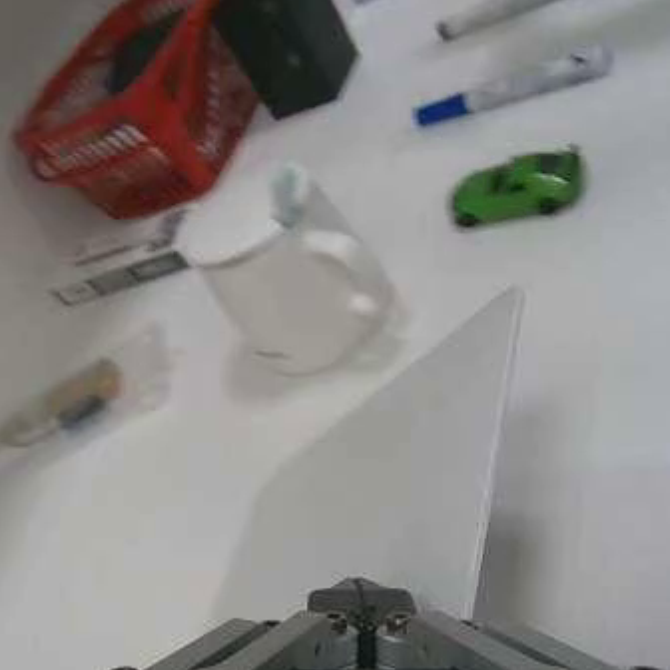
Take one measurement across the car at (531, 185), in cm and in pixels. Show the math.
Real span: about 8.7 cm
Edges: (452, 199), (583, 177)
Apparent span = sqrt((583 - 452)^2 + (199 - 177)^2) = 133 px
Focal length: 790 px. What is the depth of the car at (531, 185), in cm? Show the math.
Distance from the camera = focal length * real span / apparent span = 790 * 8.7 / 133 = 51.7 cm
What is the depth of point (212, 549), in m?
0.469
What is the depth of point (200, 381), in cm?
59.4
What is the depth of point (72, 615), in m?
0.506
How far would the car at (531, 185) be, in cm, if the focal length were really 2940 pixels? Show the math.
Distance from the camera = focal length * real span / apparent span = 2940 * 8.7 / 133 = 192.3 cm
